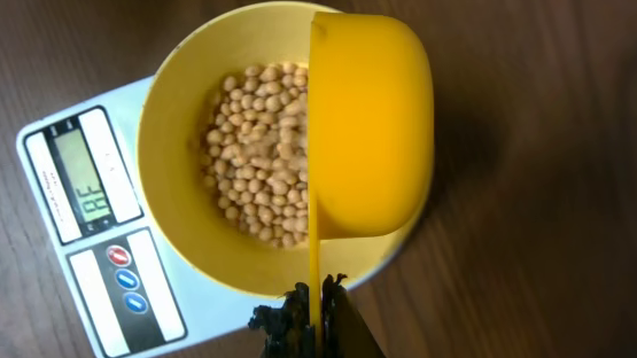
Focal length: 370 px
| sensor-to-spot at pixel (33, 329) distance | 9 inches |
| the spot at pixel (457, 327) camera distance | 9 inches |
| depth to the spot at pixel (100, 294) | 8 inches |
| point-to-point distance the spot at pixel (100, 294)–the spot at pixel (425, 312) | 8 inches |
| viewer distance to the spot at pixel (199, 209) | 7 inches |
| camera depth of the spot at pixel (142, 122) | 6 inches |
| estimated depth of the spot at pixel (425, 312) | 9 inches |
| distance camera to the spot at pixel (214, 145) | 7 inches |
